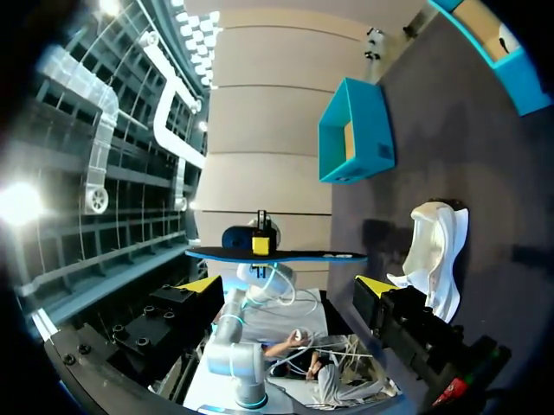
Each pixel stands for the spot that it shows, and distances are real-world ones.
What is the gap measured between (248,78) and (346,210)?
1.804 m

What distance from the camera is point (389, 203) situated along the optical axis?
19.45 inches

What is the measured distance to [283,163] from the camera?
194.5 cm

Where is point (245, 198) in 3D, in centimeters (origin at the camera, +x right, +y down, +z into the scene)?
(-42.7, -14.1, 174.7)

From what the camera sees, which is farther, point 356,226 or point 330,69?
point 330,69

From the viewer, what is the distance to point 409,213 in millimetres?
401

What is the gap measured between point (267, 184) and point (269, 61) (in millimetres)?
1413

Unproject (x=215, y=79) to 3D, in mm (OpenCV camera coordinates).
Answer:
(-820, -1491, 1523)

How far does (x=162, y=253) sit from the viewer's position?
514.0 centimetres

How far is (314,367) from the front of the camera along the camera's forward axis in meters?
1.408

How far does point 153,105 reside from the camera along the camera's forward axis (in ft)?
11.462

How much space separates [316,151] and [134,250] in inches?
237.74

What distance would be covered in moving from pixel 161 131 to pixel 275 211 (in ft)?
15.556

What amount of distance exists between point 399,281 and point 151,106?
6225 mm

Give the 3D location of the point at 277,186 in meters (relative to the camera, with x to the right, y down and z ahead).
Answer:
(-0.118, -0.268, 1.833)

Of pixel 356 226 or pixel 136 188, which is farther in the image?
pixel 136 188

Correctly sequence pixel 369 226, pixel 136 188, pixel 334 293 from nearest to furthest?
pixel 369 226, pixel 334 293, pixel 136 188

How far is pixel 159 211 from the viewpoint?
5.405 m

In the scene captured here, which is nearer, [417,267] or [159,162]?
[417,267]

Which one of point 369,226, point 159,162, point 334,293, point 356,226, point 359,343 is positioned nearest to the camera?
point 369,226

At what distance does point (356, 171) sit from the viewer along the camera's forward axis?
57.1cm

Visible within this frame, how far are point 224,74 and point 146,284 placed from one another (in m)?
6.377

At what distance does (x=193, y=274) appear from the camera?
6.921m
